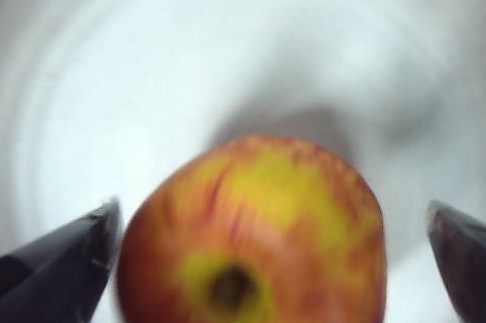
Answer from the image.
Advance the TCP 91 mm along its approach direction: would it remain short of the plate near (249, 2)? Reply YES or NO. -> NO
How far are the gripper fingertips from the apple? Measure in millimeters. -> 35
What up/down adjustment of the end effector, in its own frame, centers it on the plate? Measure in millimeters. Positive means down. -> -54
